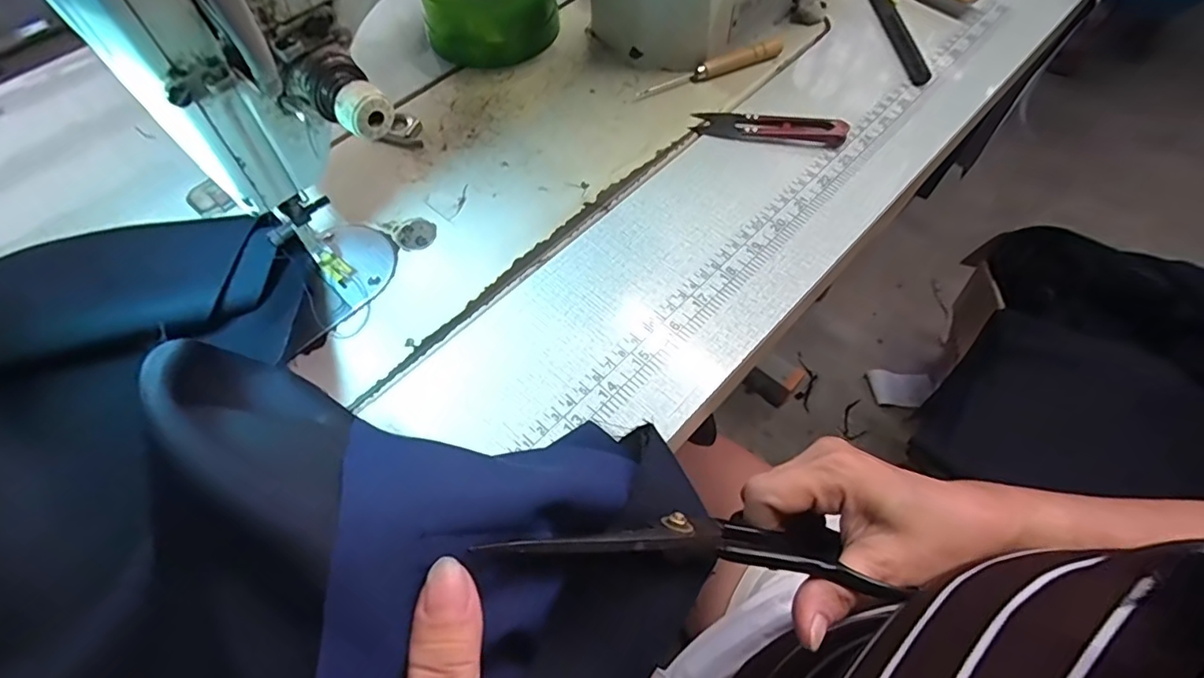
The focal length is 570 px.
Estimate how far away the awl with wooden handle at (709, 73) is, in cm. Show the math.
Opposite edges: (636, 95), (783, 45)
Actual size ≈ 11.3 cm
Apparent size = √((783 − 636)² + (95 − 45)²) = 155 px
Depth = focal length × actual size ÷ apparent size = 570 × 11.3 ÷ 155 = 41.6 cm
